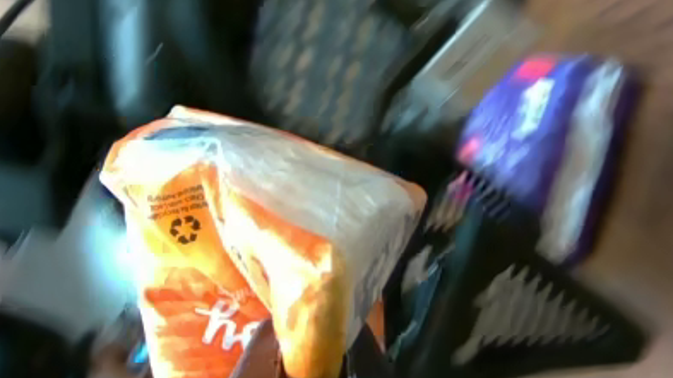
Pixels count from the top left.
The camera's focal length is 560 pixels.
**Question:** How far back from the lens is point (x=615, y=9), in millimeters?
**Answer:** approximately 387 millimeters

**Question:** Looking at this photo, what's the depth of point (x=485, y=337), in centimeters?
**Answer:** approximately 17.6 centimeters

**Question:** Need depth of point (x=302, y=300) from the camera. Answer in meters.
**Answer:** approximately 0.081 meters

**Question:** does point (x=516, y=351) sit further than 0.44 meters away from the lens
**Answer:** no

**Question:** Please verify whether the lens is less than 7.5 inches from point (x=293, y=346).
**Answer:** yes

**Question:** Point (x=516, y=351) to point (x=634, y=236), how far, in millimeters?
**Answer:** approximately 190 millimeters

